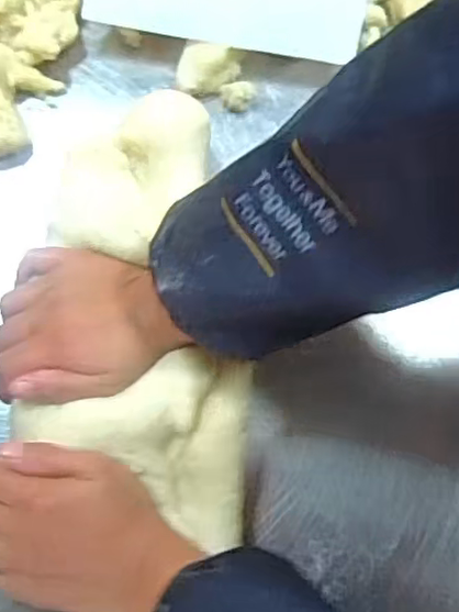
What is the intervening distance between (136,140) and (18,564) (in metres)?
0.27

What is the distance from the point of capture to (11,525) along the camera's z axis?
0.35 meters

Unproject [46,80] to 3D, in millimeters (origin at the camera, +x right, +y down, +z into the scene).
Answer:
(-134, -162, 480)

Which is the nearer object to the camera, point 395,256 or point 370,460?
point 395,256

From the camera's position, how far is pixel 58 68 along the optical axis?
49.6 centimetres

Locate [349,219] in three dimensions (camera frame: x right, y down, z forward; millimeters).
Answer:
(47, -35, 282)

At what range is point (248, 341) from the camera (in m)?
0.35

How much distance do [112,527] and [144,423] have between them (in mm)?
59

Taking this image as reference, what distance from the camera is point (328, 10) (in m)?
0.54

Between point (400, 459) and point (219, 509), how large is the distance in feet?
0.47

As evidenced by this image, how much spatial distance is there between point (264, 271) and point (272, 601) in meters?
0.14

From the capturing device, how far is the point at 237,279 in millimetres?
315

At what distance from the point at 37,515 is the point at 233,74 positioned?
1.092 ft

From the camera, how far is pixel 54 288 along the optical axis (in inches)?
15.35

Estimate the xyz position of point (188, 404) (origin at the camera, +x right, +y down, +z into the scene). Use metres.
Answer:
(-0.025, 0.057, 0.378)

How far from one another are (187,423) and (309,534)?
0.389ft

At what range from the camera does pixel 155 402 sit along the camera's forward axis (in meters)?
0.37

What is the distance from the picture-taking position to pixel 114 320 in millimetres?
380

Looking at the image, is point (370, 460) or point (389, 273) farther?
point (370, 460)

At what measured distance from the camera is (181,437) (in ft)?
1.28

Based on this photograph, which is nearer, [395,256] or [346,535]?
[395,256]
